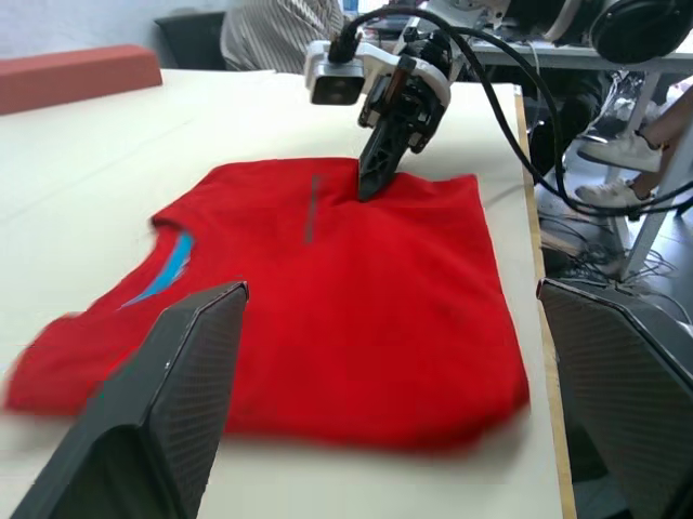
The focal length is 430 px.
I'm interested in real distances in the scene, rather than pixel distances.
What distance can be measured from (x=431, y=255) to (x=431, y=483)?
131 millimetres

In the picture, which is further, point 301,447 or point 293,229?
point 293,229

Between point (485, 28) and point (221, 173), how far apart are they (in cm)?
24.7

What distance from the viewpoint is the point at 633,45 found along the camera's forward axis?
28.6cm

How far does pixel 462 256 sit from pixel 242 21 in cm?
95.5

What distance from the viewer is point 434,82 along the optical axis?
0.311 m

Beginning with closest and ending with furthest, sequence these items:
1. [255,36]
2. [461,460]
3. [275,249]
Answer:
1. [461,460]
2. [275,249]
3. [255,36]

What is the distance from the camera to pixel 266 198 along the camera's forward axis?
0.328 meters

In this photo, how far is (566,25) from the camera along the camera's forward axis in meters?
0.297

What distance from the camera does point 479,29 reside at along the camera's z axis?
309 mm

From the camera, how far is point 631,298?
7.6cm

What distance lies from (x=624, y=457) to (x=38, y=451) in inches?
7.64

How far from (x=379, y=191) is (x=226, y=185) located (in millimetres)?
129

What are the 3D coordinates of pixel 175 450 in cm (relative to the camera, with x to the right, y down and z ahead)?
(-2.5, 2.8, 6.1)

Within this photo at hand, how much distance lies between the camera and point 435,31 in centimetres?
32.1

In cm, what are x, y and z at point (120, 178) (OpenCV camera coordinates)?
(-20.4, -7.2, 38.5)

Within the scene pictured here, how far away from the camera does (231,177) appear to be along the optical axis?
0.367 metres

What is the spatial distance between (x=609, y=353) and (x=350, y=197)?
0.850ft

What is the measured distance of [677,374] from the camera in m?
0.061

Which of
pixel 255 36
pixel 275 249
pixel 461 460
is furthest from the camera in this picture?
pixel 255 36

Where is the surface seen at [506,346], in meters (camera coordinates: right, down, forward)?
(0.072, 0.040, 0.193)

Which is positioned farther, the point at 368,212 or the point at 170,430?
the point at 368,212
